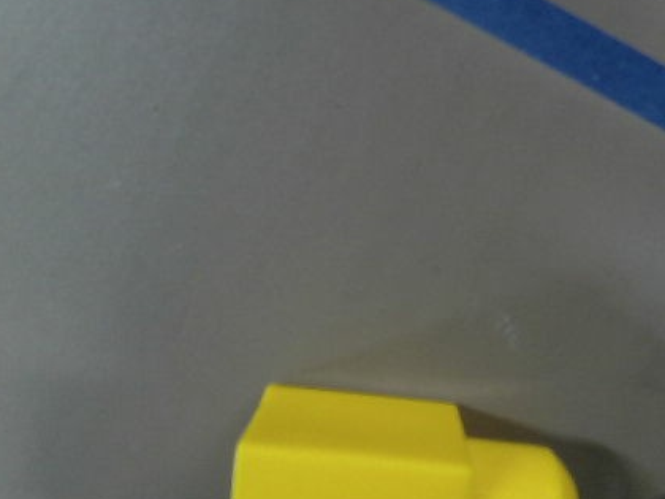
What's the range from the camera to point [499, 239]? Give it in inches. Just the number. 5.7
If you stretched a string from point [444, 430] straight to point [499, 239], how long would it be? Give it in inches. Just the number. 1.5
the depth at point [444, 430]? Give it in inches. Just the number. 5.2
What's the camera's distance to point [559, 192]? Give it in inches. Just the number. 5.6
